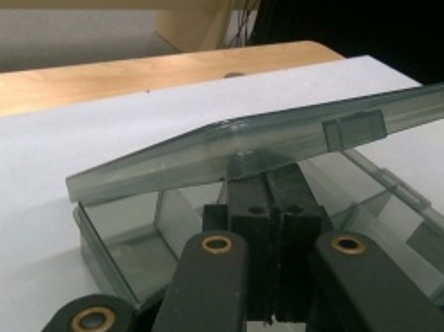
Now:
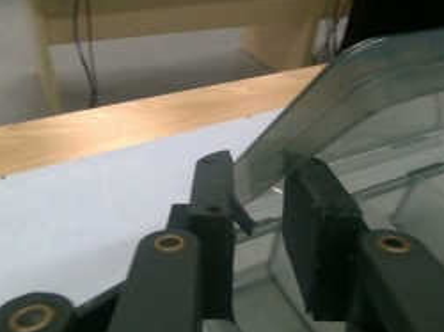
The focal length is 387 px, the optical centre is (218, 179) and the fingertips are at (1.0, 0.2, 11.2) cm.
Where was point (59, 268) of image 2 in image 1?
out of view
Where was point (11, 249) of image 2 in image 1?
out of view
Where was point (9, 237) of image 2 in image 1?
out of view
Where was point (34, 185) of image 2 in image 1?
out of view
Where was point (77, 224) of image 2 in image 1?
out of view
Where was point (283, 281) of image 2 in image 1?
[168, 235]
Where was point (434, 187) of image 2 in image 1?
[310, 162]
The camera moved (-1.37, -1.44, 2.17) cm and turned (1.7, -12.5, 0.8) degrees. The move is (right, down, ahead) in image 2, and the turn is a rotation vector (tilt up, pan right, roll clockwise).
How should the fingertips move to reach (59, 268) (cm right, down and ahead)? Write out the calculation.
In image 1: out of view, so can't triangulate
Depth by eye ≈ 20.7 cm
Right of the camera = (x - centre x) * depth / focal length = (59 - 218) * 20.7 / 387 = -8.5 cm
Down from the camera = (y - centre y) * depth / focal length = (268 - 179) * 20.7 / 387 = 4.8 cm
Offset = (right, down, depth) - fingertips = (-8.5, 4.8, 20.7) - (1.0, 0.2, 11.2) = (-9.5, 4.6, 9.5) cm
Would the fingertips close on that exact spot? no
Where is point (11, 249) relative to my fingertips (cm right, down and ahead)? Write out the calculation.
In image 1: out of view, so can't triangulate
Depth by eye ≈ 21.4 cm
Right of the camera = (x - centre x) * depth / focal length = (11 - 218) * 21.4 / 387 = -11.4 cm
Down from the camera = (y - centre y) * depth / focal length = (249 - 179) * 21.4 / 387 = 3.9 cm
Offset = (right, down, depth) - fingertips = (-11.4, 3.9, 21.4) - (1.0, 0.2, 11.2) = (-12.4, 3.7, 10.2) cm
Would the fingertips close on that exact spot? no
